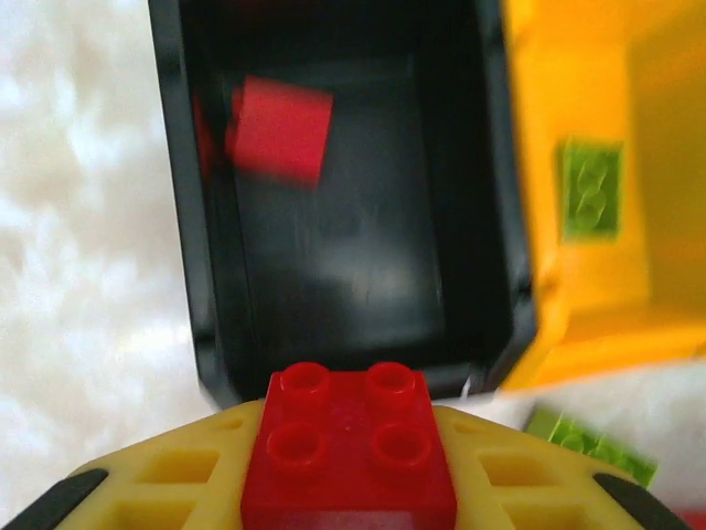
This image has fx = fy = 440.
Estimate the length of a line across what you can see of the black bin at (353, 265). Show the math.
Real size ≈ 11.7 cm
Edge pixels: (177, 213), (515, 174)
Size in pixels = √((515 - 177)² + (213 - 174)²) = 340 px
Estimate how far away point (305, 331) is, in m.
0.224
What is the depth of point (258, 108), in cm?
19.4
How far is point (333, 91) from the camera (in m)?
0.221
